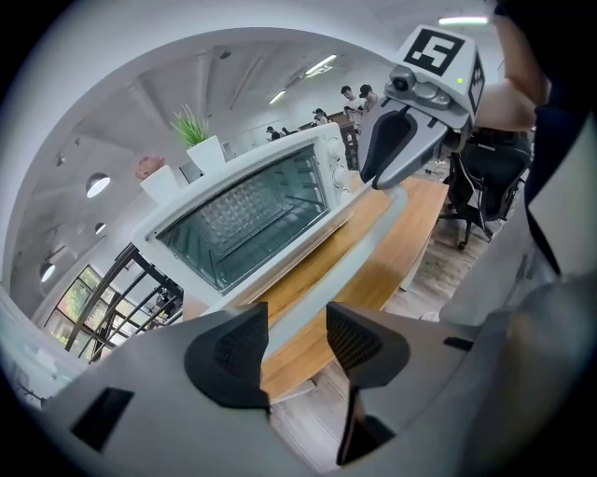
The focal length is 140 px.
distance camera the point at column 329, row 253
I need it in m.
0.344

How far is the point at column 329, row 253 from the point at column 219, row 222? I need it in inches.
13.9

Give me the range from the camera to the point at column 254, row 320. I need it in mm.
70

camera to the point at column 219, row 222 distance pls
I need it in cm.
42.1

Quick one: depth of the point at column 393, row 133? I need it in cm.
13.1

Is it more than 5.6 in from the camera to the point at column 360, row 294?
Yep

